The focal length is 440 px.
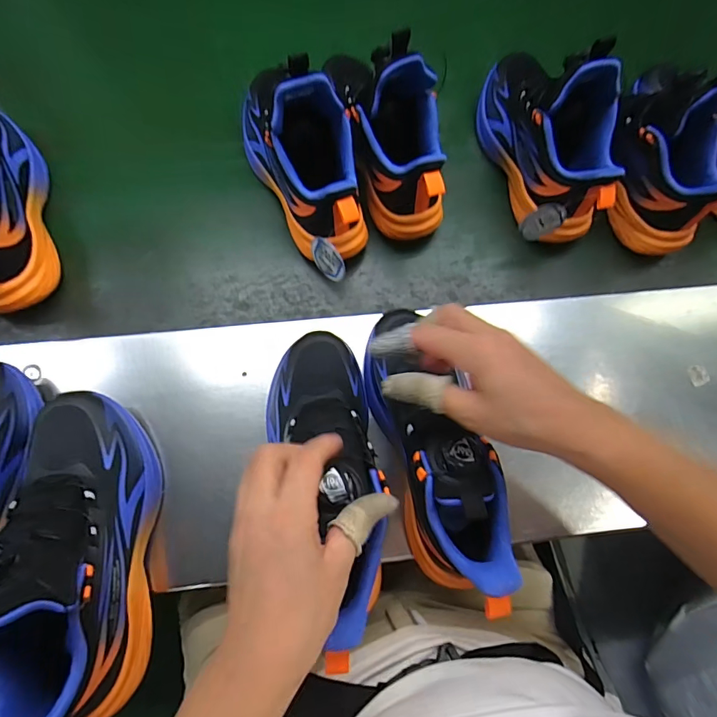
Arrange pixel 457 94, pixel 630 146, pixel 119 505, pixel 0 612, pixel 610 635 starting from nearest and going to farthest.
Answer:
pixel 0 612, pixel 119 505, pixel 630 146, pixel 457 94, pixel 610 635

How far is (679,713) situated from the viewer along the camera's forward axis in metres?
0.72

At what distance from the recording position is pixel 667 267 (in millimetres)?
525

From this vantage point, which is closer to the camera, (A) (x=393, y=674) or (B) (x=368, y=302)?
(A) (x=393, y=674)

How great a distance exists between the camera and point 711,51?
889 mm

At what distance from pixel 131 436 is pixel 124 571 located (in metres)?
0.11

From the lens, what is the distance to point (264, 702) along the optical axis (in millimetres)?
202

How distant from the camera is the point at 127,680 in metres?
0.33

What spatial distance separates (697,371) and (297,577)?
0.47 m

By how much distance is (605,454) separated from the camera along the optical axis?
0.808 ft

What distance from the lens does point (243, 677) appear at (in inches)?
8.12

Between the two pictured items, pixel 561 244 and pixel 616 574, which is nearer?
pixel 561 244

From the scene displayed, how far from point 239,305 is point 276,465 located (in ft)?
0.83

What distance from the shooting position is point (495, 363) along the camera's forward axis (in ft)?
0.87

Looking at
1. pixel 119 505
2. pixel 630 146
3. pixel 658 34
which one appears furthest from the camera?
pixel 658 34

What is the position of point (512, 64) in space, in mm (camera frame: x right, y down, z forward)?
(181, -345, 511)

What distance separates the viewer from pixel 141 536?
0.36 m

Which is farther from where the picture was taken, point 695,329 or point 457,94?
point 457,94

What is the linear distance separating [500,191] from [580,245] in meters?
0.11

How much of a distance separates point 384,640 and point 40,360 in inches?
35.14

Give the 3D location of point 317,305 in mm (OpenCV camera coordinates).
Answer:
(-45, -58, 476)

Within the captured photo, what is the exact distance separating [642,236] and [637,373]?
0.519ft

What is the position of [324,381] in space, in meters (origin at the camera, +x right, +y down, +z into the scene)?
(-0.030, 0.020, 0.380)
